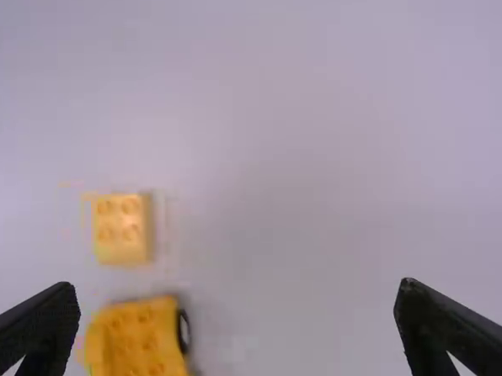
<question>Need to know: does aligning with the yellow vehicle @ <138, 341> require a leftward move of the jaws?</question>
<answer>yes</answer>
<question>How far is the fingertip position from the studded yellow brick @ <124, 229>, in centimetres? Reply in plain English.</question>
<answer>roughly 10.8 cm</answer>
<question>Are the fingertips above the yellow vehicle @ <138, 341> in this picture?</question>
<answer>Yes.</answer>
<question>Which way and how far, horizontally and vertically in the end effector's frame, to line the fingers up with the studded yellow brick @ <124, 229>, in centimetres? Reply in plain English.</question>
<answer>Go 6.2 cm left and 3.3 cm down.</answer>
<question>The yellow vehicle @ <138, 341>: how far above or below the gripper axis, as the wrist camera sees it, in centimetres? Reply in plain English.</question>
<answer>8.6 cm down.</answer>
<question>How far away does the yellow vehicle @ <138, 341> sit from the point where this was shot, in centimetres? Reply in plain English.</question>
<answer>Looks like 18.0 cm.</answer>
